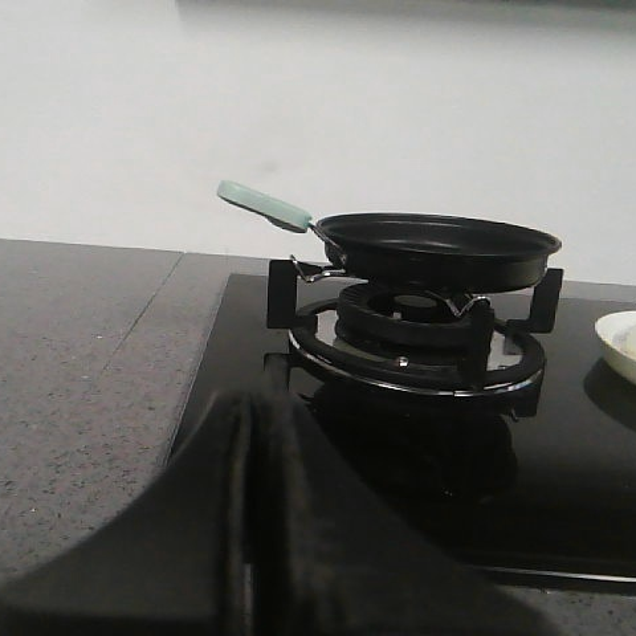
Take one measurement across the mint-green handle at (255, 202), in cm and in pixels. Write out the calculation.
Physical size ≈ 5.8 cm
Opposite edges: (219, 186), (308, 226)
Apparent size = √((308 − 219)² + (226 − 186)²) = 98 px
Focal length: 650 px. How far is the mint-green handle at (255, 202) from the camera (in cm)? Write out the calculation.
Depth = focal length × physical size ÷ apparent size = 650 × 5.8 ÷ 98 = 38.5 cm
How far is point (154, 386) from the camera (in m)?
0.404
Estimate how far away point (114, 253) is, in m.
0.731
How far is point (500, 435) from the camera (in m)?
0.359
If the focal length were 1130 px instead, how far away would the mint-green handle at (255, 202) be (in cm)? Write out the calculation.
Depth = focal length × physical size ÷ apparent size = 1130 × 5.8 ÷ 98 = 66.9 cm
